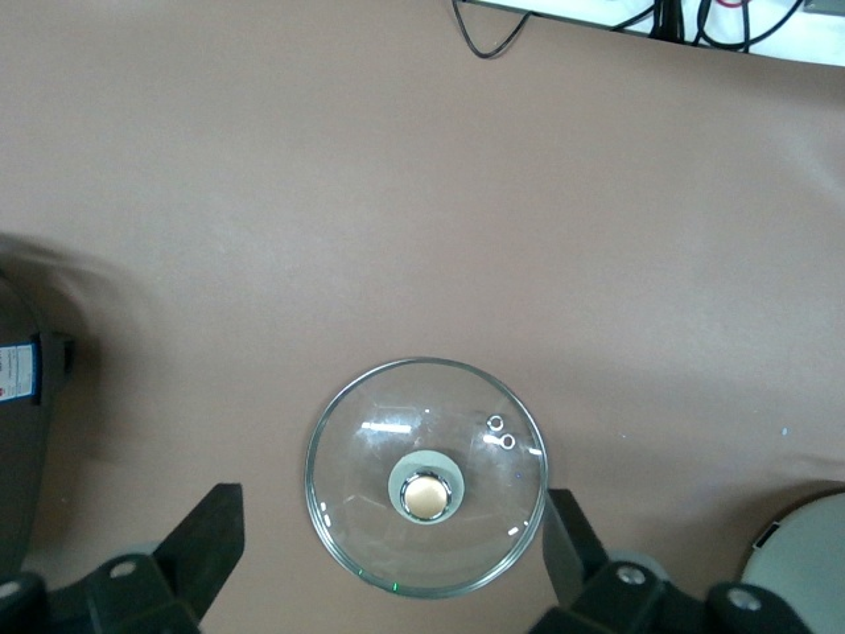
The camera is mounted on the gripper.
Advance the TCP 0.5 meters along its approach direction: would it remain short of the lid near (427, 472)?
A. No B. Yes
A. No
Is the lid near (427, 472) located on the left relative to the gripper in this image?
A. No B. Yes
A. No
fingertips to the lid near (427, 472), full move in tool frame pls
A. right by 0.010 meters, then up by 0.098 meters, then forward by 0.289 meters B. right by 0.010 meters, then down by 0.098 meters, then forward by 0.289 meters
B. right by 0.010 meters, then down by 0.098 meters, then forward by 0.289 meters
